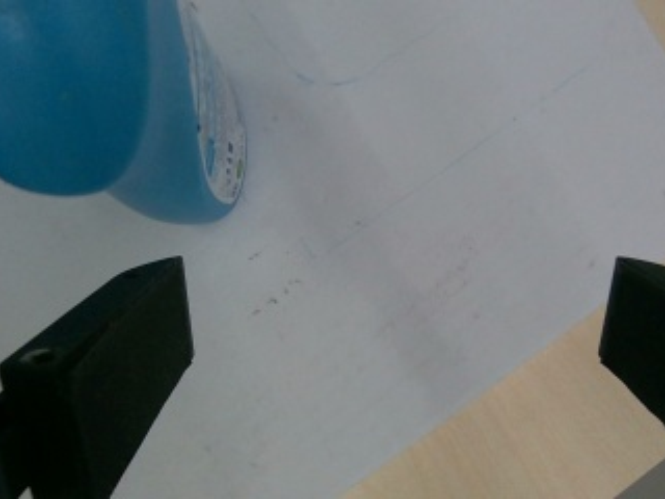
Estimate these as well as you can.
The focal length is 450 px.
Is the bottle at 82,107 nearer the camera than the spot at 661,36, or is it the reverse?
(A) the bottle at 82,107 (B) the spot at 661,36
A

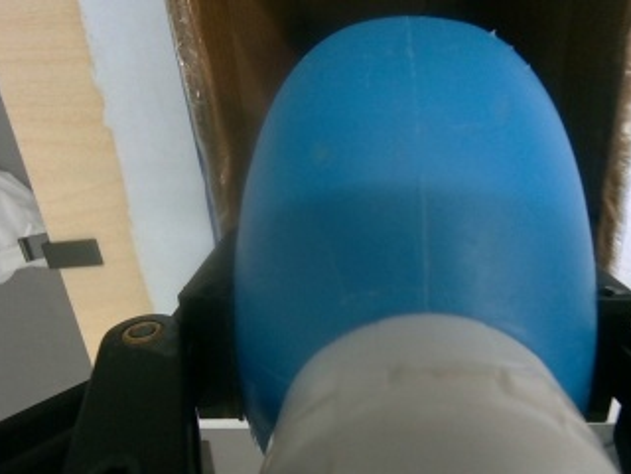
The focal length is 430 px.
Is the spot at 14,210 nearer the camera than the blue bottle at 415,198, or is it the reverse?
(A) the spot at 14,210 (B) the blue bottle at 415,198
B

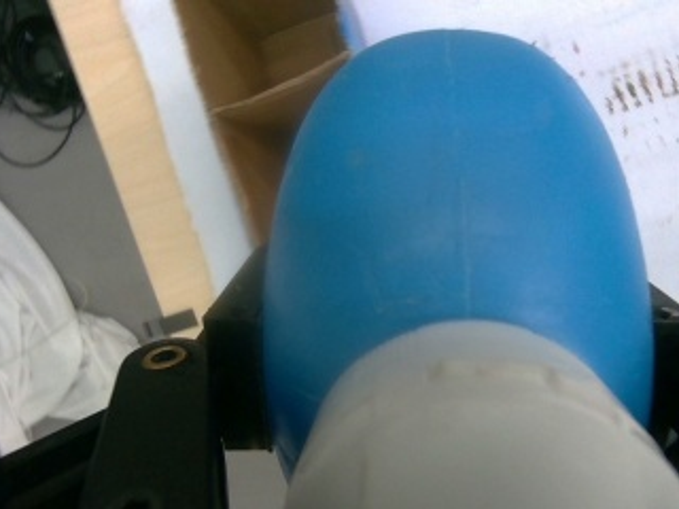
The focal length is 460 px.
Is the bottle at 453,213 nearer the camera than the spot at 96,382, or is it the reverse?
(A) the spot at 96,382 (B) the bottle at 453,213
B

